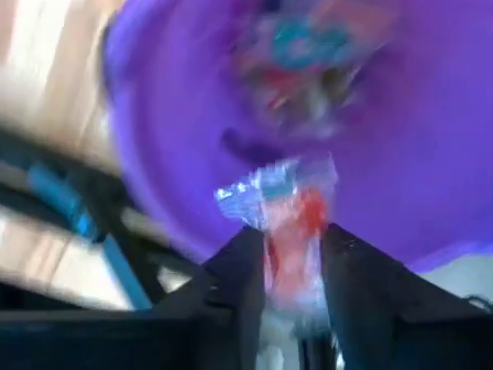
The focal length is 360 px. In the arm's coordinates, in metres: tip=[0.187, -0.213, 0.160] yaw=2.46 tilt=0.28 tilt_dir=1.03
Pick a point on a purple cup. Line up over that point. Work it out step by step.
Purple cup: at (478, 183)
Where the gripper would land: (268, 76)
Offset right in the image ~ 0.089 m
Offset up in the image ~ -0.016 m
Image right, in the arm's axes = (cos(yaw), sin(yaw)) = (cos(2.46), sin(2.46)) = (-0.777, 0.630)
Image up, in the arm's axes = (-sin(yaw), cos(yaw)) = (-0.630, -0.777)
Move = offset right * image right + offset up * image up = 0.089 * (-0.777, 0.630) + (-0.016) * (-0.630, -0.777) = (-0.059, 0.069) m
New position = tip + move = (0.187, -0.213) + (-0.059, 0.069) = (0.128, -0.144) m
Distance to move = sqrt((-0.059)**2 + 0.069**2) = 0.091 m
Lined up to begin with (within 0.02 m)? 0.091 >= 0.02, so no
